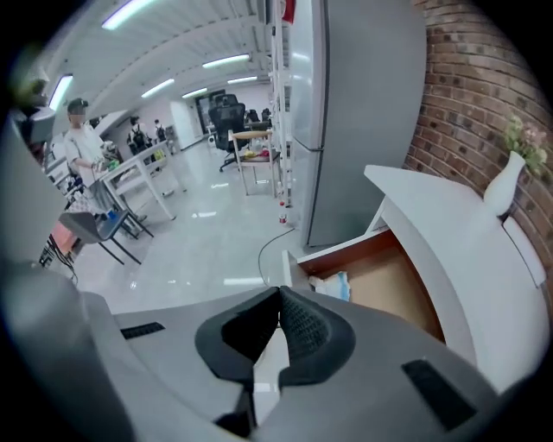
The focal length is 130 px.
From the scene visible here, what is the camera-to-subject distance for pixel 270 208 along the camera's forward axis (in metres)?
1.502

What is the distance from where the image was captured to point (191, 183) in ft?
6.788

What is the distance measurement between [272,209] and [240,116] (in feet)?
5.310

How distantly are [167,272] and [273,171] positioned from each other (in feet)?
4.814

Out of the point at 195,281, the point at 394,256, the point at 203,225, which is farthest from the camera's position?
the point at 203,225

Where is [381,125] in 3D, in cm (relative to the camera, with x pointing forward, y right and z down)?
(45.7, 50.3, -46.1)

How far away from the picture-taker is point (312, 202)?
0.752 m

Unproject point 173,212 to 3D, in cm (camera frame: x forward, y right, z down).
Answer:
(148.5, -142.1, -9.2)

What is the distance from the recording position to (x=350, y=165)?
1.984 ft

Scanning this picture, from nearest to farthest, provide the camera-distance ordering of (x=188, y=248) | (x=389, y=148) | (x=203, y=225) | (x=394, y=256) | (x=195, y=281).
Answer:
1. (x=394, y=256)
2. (x=389, y=148)
3. (x=195, y=281)
4. (x=188, y=248)
5. (x=203, y=225)

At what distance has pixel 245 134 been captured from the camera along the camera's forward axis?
1027 mm

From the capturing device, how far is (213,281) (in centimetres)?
88.7

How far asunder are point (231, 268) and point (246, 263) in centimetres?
13.0

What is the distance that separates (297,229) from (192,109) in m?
7.356

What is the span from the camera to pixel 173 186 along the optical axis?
2.044m

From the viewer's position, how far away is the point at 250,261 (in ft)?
3.360

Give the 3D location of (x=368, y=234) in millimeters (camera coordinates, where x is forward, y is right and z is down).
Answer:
(323, 251, 41)

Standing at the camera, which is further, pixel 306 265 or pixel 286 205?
pixel 286 205

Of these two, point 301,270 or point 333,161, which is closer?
point 301,270

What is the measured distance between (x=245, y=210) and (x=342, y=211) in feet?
3.425

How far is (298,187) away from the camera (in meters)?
0.909

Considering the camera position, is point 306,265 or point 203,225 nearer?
point 306,265

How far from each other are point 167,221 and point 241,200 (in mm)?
1012
